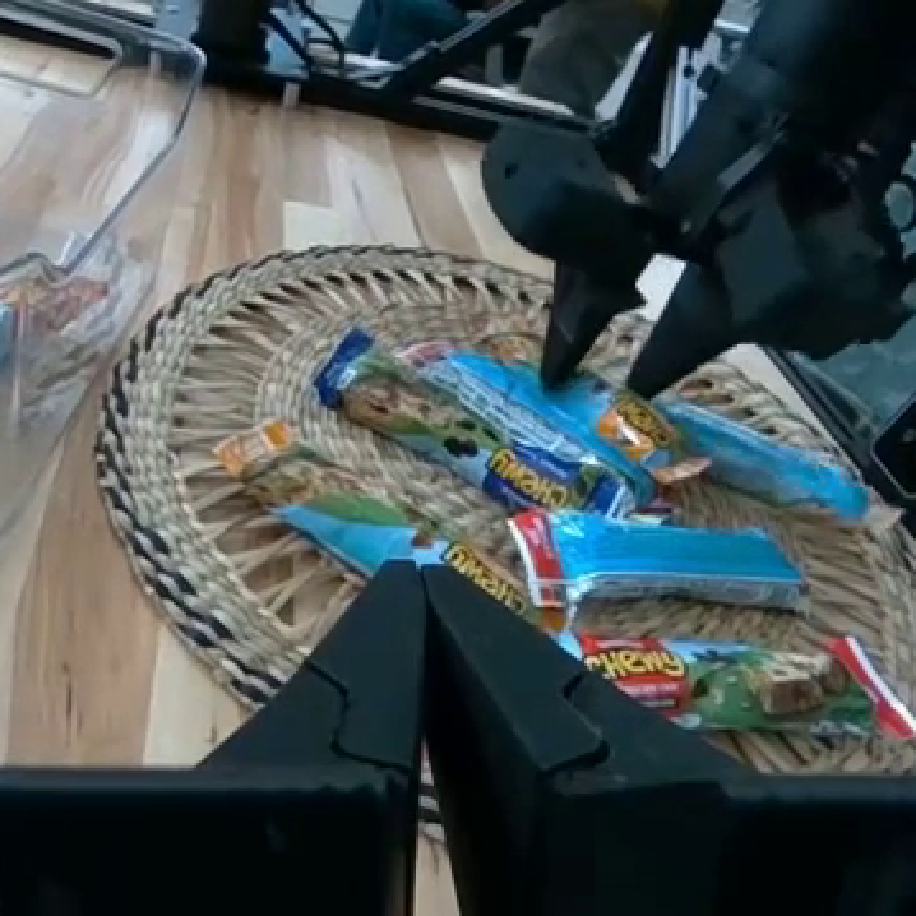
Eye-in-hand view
Prompt: Please report the distance between the fingertips and the round wicker tray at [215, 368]. Report lengths in millimeters.
Response: Approx. 246 millimeters

